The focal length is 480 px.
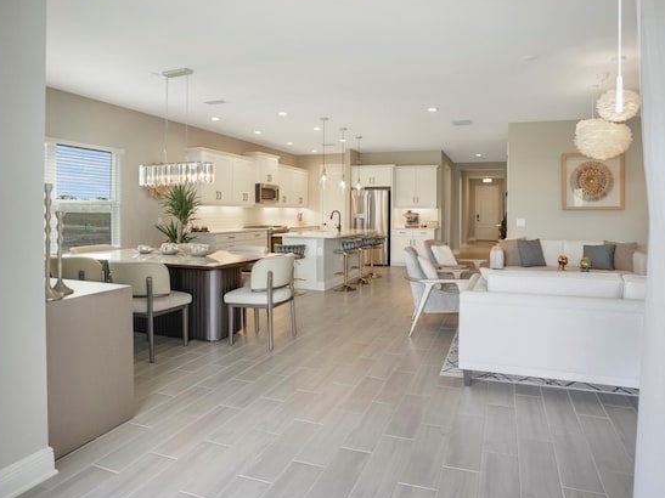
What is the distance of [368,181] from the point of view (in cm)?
1135

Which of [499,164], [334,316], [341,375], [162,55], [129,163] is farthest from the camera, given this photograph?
[499,164]

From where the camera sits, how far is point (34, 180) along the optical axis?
2.22 meters

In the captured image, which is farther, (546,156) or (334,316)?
(546,156)

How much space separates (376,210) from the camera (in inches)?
441

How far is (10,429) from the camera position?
2.13 meters

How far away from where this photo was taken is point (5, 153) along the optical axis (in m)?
2.08

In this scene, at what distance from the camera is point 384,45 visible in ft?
14.1

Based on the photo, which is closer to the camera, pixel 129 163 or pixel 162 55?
pixel 162 55

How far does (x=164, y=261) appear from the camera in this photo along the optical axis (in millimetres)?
4691

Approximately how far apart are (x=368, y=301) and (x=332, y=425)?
13.1 ft

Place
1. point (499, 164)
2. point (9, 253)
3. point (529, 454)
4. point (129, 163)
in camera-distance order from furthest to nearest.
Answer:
point (499, 164) > point (129, 163) > point (529, 454) > point (9, 253)

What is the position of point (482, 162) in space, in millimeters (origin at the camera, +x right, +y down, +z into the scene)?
(4296, -2499, 13851)

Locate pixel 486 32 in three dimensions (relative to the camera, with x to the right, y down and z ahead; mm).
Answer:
(1279, -1798, 3985)

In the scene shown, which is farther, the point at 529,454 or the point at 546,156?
the point at 546,156

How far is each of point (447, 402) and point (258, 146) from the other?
26.4 feet

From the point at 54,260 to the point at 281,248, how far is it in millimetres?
3592

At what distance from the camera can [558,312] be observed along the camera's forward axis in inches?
128

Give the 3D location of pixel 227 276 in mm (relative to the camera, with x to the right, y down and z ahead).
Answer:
(-1057, 276, 4882)

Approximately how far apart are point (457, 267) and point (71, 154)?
206 inches

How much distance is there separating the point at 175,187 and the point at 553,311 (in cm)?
557

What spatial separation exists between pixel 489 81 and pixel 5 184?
4888mm

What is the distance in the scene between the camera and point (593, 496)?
2136 mm
